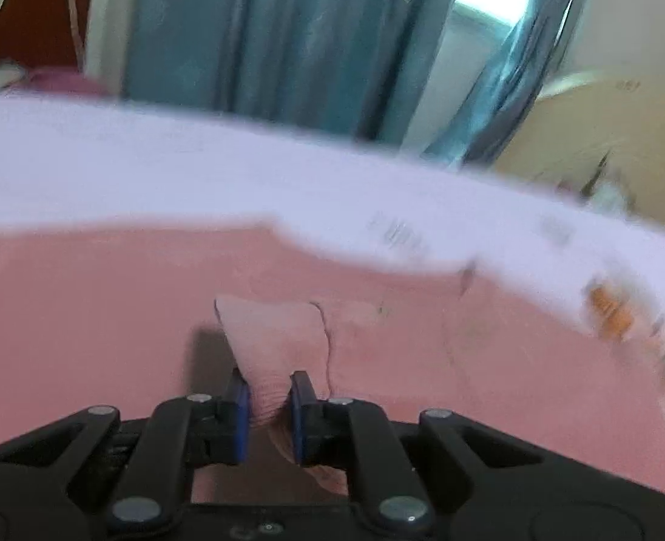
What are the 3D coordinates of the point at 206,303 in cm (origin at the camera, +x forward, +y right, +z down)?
(23.9, -6.8, 1.8)

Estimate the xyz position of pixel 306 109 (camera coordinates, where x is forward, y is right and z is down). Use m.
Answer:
(1.231, -0.066, -0.458)

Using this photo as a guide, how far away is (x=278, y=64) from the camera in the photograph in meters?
1.156

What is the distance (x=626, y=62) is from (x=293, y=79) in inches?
47.31

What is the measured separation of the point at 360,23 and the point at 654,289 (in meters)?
0.985

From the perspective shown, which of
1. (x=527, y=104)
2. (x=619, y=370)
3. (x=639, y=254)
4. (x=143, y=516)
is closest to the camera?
(x=143, y=516)

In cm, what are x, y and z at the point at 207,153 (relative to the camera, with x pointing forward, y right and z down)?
(39.4, -11.3, -10.8)

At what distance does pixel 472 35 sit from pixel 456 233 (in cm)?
110.9

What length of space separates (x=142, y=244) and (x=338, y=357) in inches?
5.42

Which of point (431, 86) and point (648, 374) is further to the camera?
point (431, 86)

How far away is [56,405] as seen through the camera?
0.524 ft

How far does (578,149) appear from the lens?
1373mm

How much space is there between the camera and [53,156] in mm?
322

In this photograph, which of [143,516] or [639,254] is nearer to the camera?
[143,516]

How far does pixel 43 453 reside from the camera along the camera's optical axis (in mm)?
73

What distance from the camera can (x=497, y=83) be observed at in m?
1.211

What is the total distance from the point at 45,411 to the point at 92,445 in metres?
0.113

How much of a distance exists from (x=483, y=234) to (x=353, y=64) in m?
0.914

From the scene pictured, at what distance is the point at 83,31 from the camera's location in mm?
1028

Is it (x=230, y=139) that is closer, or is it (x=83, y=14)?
(x=230, y=139)

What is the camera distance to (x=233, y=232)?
0.301 metres

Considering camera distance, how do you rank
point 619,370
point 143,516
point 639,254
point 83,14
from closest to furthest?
point 143,516
point 619,370
point 639,254
point 83,14

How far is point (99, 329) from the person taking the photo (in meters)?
0.200
